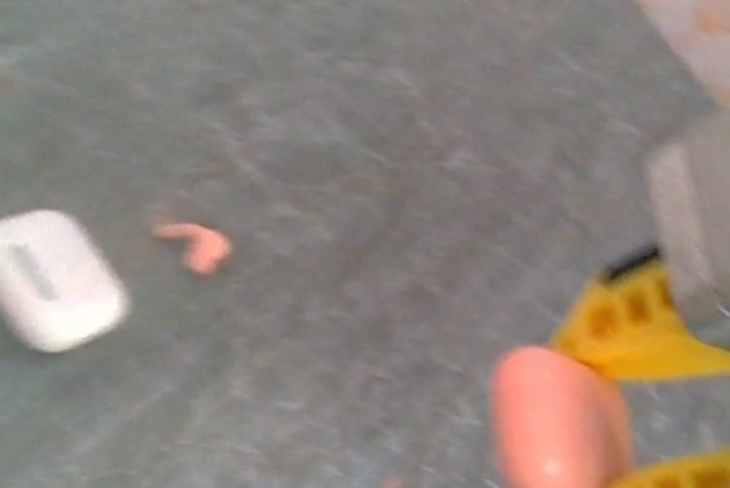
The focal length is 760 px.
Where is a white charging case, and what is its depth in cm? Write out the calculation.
Position in the image: (37, 261)
Endpoints: (5, 218), (89, 341)
Span in pixels = √((89 - 5)² + (341 - 218)²) = 149 px
Physical span ≈ 5.9 cm
Depth = focal length · physical span / span in pixels = 760 · 5.9 / 149 = 30.1 cm
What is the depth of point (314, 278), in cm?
39.1
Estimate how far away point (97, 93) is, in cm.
37.5
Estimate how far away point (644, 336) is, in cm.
20.9
